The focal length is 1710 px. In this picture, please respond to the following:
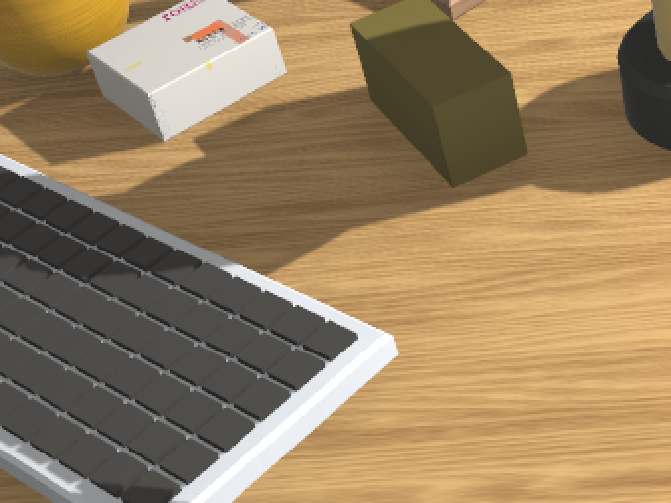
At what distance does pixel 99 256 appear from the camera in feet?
2.503

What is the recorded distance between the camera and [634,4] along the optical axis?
856 millimetres

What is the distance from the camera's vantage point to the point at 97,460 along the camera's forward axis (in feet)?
2.161

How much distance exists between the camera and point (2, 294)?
0.758 m

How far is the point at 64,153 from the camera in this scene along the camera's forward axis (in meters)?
0.870

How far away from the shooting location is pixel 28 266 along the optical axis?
0.770m

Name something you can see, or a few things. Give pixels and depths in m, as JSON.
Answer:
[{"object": "block", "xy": [440, 90], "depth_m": 0.753}, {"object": "keyboard", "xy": [70, 341], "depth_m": 0.720}]

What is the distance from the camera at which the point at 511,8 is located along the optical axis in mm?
880

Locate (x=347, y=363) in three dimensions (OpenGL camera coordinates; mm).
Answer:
(5, -44, -672)

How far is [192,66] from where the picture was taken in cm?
85.2
